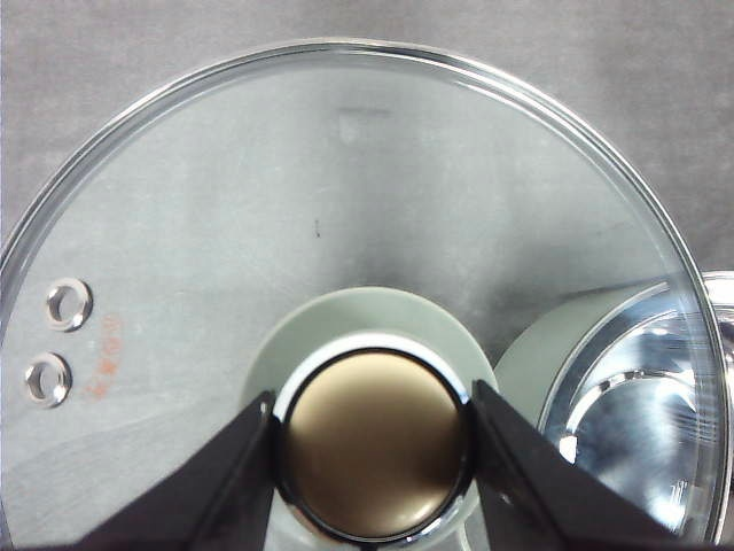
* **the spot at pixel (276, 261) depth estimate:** 0.416 meters
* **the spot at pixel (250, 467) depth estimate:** 0.095 meters
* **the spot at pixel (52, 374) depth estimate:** 0.392 meters
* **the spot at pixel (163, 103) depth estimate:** 0.165 meters
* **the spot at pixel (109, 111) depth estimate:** 0.434 meters
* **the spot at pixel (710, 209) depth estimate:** 0.445 meters
